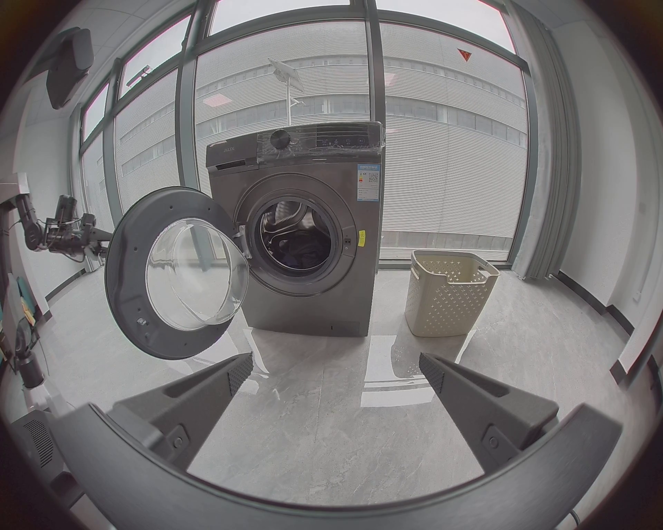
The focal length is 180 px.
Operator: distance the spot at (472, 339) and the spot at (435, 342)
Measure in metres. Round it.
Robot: 0.21 meters
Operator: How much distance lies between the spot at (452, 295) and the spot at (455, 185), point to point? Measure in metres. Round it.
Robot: 0.95 meters
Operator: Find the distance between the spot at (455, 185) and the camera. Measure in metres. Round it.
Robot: 1.11 meters
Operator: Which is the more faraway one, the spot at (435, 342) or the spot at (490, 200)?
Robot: the spot at (490, 200)
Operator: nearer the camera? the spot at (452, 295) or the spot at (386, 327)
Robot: the spot at (452, 295)
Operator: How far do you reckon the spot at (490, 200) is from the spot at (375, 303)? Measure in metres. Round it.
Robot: 1.30 meters
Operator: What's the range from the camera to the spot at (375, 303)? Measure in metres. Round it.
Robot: 1.03 meters
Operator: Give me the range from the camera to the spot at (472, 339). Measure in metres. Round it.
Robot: 0.71 meters
